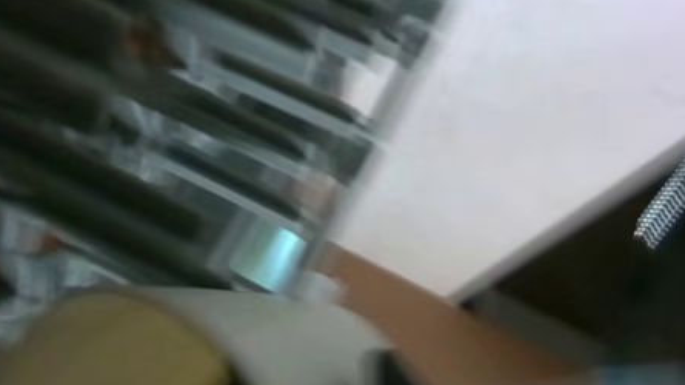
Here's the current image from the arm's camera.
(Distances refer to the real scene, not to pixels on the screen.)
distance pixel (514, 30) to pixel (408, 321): 94 cm
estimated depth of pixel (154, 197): 10 cm
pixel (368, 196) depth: 95 cm
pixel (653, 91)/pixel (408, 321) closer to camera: pixel (653, 91)
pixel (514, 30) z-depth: 47 cm
